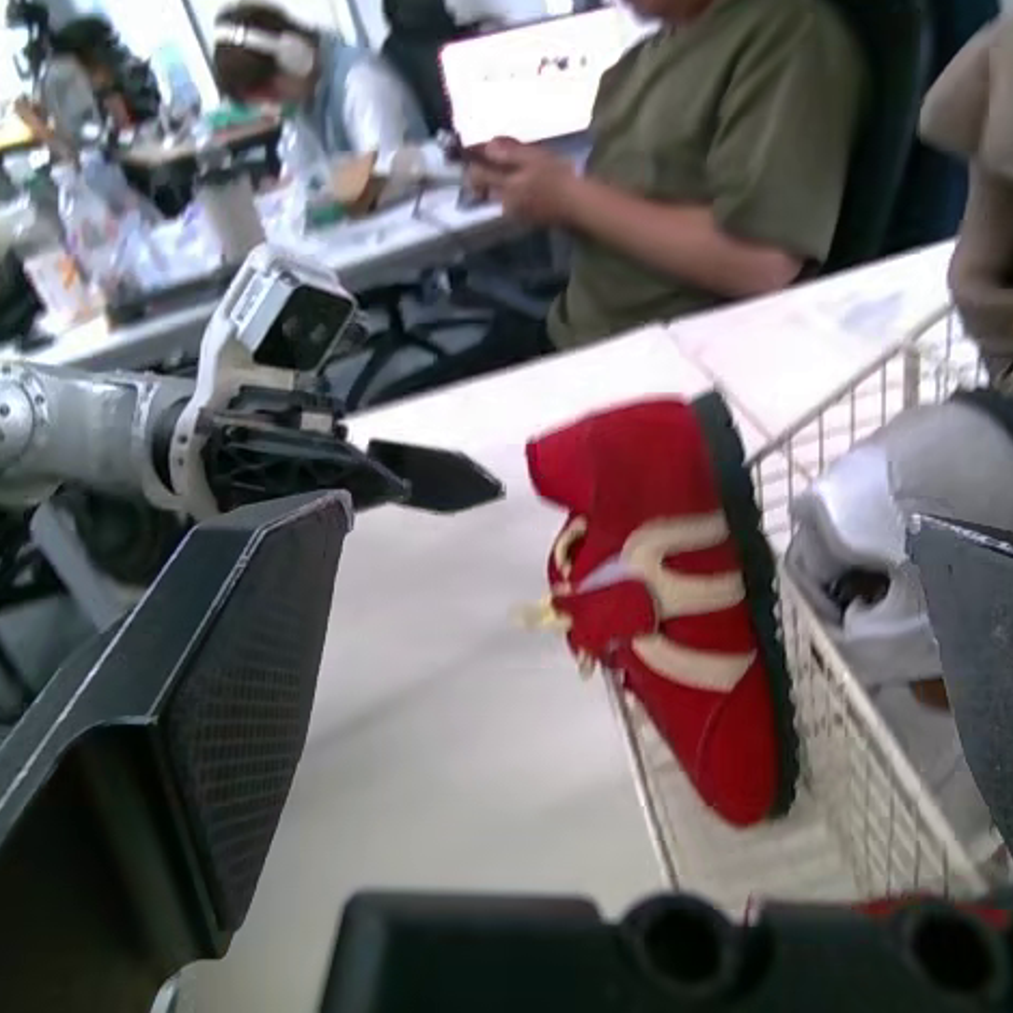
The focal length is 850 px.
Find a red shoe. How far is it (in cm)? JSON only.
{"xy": [658, 570], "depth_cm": 25.4}
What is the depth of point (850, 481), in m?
0.260
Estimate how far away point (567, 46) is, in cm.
131.6
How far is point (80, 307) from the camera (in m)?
1.083
